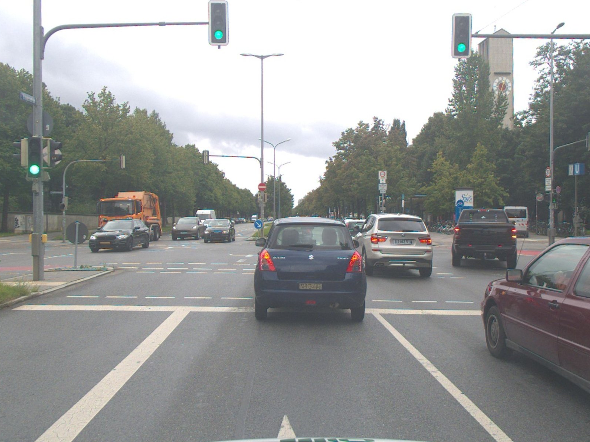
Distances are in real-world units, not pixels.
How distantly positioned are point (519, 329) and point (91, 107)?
51.9m

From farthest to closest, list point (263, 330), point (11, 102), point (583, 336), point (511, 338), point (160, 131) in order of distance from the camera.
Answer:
point (160, 131), point (11, 102), point (263, 330), point (511, 338), point (583, 336)

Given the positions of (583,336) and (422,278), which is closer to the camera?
(583,336)

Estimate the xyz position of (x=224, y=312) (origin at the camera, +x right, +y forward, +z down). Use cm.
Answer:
(-113, 951, 139)

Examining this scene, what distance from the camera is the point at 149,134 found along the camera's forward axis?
6089 cm

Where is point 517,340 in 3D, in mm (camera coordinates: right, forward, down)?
(2321, 6203, 1187)

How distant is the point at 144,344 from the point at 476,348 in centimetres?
397

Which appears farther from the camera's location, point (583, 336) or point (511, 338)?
point (511, 338)

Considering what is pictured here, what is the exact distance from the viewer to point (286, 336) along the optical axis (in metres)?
7.68

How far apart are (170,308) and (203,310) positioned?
0.62 meters

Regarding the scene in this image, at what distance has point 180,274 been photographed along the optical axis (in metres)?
15.8

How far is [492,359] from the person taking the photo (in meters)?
6.54

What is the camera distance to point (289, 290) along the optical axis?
816 cm

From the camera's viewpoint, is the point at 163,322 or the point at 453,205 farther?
the point at 453,205

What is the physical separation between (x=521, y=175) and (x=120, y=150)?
4168 cm

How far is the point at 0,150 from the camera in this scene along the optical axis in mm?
50330

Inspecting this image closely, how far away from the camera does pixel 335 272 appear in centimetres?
827

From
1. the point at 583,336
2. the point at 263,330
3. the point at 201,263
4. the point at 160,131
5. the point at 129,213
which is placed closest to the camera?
the point at 583,336

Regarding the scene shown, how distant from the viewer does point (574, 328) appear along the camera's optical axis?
5.01 m

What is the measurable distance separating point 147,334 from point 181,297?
3595 mm

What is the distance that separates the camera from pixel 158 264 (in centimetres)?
1884

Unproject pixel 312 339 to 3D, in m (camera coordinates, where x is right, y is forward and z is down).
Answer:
(0.23, 7.73, 1.46)

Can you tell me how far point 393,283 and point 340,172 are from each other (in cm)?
5764
